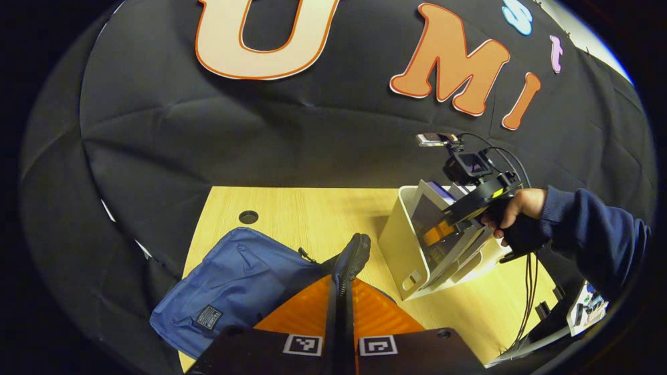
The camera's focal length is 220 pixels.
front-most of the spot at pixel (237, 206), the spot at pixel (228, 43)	The spot at pixel (228, 43).
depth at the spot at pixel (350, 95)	458 mm.
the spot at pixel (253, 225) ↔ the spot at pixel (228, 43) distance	514 mm.
